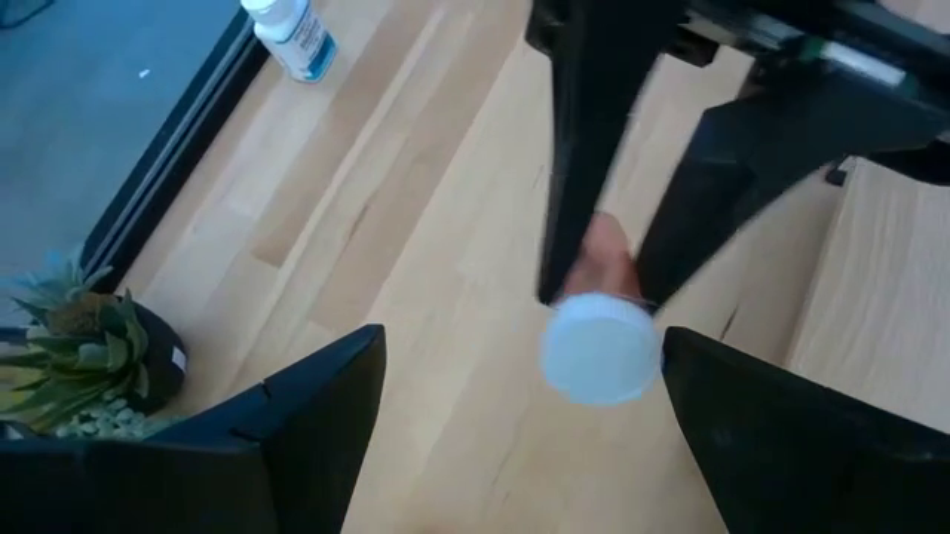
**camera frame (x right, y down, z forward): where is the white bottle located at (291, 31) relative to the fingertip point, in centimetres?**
(-17.3, -22.7, 30.4)

